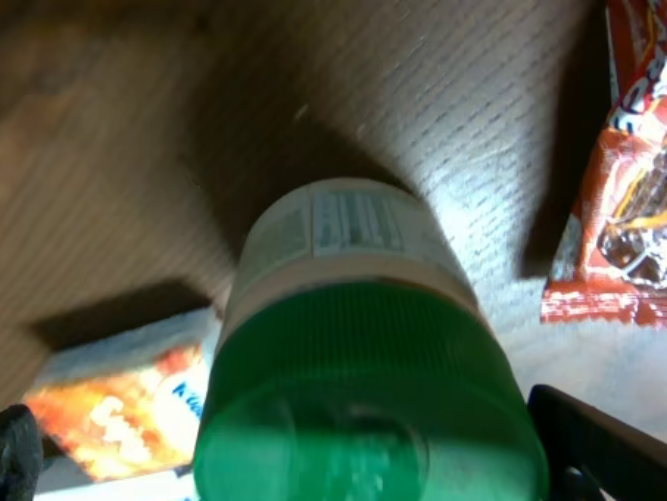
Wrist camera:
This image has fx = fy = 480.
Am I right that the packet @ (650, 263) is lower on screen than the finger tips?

No

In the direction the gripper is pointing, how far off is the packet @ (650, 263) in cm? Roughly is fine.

5 centimetres

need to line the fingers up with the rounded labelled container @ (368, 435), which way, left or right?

Right

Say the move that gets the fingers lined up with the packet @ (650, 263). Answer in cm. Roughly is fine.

10 centimetres to the right, 2 centimetres up

